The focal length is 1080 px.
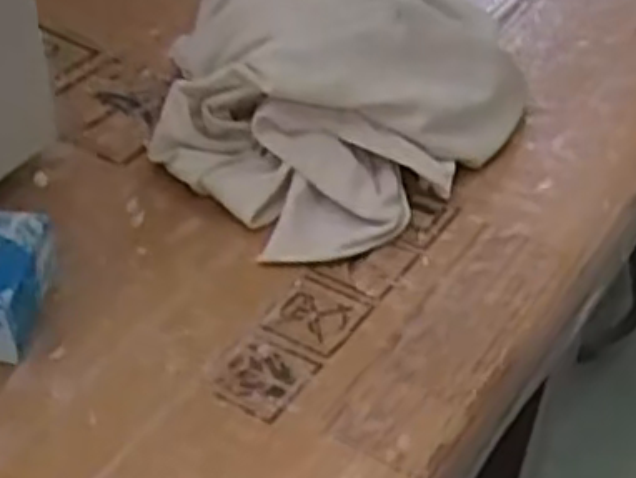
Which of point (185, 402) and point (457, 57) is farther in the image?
point (457, 57)

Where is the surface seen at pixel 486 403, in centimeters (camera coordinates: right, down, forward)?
(5.9, 5.7, 37.3)

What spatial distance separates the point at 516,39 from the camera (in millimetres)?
559

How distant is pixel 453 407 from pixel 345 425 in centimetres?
3.8

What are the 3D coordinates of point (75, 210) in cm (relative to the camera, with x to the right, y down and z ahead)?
(-9.6, -1.1, 43.7)

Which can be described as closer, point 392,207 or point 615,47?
point 392,207

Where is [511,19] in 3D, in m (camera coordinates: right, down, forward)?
(0.105, -0.119, 0.581)

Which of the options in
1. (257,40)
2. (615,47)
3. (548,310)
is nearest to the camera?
(548,310)

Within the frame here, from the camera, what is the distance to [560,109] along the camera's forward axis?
1.674ft

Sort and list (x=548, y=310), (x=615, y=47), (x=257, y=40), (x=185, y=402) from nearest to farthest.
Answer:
(x=185, y=402)
(x=548, y=310)
(x=257, y=40)
(x=615, y=47)

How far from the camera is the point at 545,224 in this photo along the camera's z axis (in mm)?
446

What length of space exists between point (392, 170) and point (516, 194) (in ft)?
0.193

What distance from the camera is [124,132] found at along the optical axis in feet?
1.549

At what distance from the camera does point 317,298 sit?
40.7 centimetres

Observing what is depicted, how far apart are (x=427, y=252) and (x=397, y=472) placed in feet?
0.362

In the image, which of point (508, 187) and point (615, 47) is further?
point (615, 47)

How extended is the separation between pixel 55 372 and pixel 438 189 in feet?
0.568

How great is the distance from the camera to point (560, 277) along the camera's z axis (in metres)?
0.426

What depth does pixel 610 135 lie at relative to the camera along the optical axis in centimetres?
49.5

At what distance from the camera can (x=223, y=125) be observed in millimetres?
449

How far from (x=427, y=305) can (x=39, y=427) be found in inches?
5.72

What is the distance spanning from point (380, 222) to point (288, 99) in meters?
0.063

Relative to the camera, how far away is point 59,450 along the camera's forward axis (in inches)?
13.70
